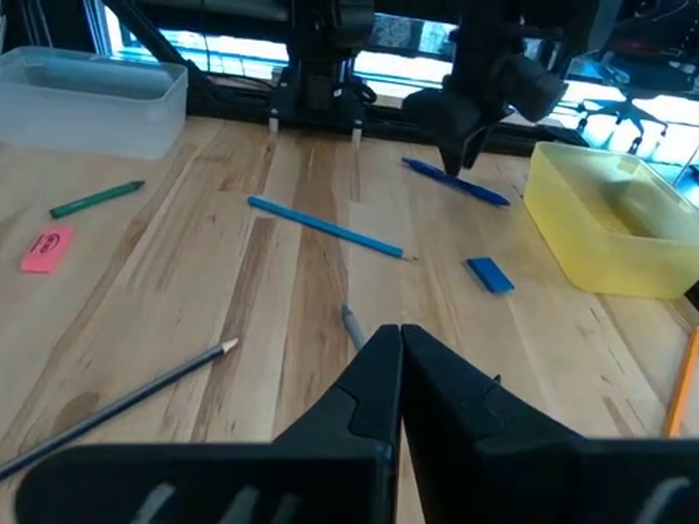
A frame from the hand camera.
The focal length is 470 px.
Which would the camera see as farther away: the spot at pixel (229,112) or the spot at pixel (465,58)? spot at pixel (229,112)
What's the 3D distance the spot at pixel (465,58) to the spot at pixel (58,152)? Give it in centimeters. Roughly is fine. 43
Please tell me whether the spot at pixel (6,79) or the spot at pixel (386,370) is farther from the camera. spot at pixel (6,79)
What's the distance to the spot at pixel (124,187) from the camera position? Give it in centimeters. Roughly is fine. 45
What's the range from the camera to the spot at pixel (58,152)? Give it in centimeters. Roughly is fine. 50
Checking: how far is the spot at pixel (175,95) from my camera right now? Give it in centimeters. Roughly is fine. 52
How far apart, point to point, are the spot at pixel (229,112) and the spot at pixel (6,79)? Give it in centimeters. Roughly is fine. 24
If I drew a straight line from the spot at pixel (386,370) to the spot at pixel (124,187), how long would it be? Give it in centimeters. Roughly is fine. 44
